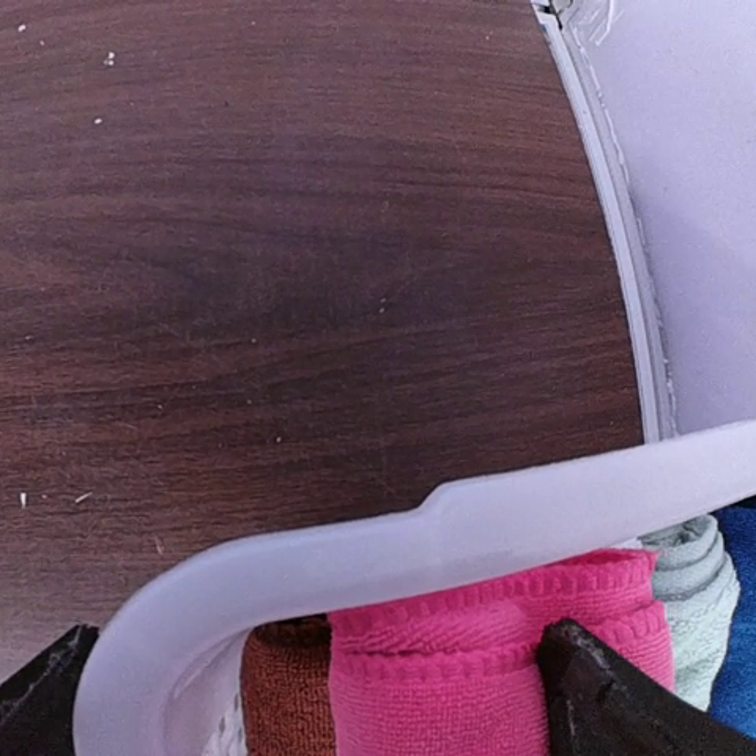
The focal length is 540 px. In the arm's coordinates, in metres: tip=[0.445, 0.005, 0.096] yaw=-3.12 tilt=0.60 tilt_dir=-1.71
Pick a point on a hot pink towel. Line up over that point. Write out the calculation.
Hot pink towel: at (432, 673)
Spot straight below the gripper: (325, 660)
Gap right in the image: about 0.017 m
Gap up in the image: about 0.001 m
Image right, in the arm's axes = (cos(yaw), sin(yaw)) = (cos(-3.12), sin(-3.12)) = (-1.000, -0.022)
Image up, in the arm's axes = (-sin(yaw), cos(yaw)) = (0.022, -1.000)
Move = gap right * image right + gap up * image up = 0.017 * (-1.000, -0.022) + 0.001 * (0.022, -1.000) = (-0.017, -0.001) m
Goal = tip + move = (0.445, 0.005) + (-0.017, -0.001) = (0.428, 0.004) m
Distance to move = sqrt((-0.017)^2 + (-0.001)^2) = 0.017 m
Already lined up (within 0.02 m)? 0.017 < 0.02, so yes
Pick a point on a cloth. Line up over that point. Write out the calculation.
Cloth: at (695, 583)
Spot straight below the gripper: (325, 660)
Gap right in the image: about 0.108 m
Gap up in the image: about -0.003 m
Image right, in the arm's axes = (cos(yaw), sin(yaw)) = (cos(-3.12), sin(-3.12)) = (-1.000, -0.022)
Image up, in the arm's axes = (-sin(yaw), cos(yaw)) = (0.022, -1.000)
Move = gap right * image right + gap up * image up = 0.108 * (-1.000, -0.022) + (-0.003) * (0.022, -1.000) = (-0.108, 0.001) m
Goal = tip + move = (0.445, 0.005) + (-0.108, 0.001) = (0.337, 0.006) m
Distance to move = sqrt((-0.108)^2 + 0.001^2) = 0.108 m
Already lined up (within 0.02 m)? 0.108 >= 0.02, so no
